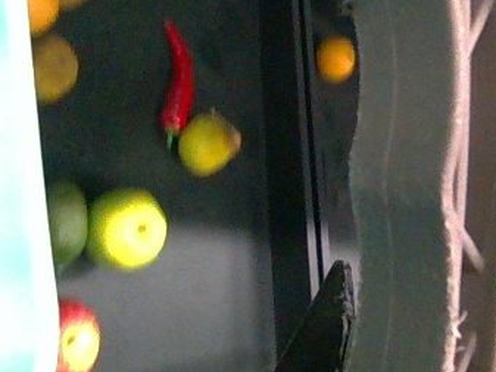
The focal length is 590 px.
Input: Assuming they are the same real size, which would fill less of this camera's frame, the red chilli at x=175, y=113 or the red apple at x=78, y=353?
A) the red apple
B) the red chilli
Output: B)
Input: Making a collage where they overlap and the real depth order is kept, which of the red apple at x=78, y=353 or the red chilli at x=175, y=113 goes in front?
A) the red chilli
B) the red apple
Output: B)
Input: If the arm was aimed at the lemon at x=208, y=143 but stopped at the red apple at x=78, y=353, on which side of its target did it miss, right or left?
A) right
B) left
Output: B)
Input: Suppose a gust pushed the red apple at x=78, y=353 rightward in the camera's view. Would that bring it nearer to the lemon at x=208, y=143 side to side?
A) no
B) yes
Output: B)
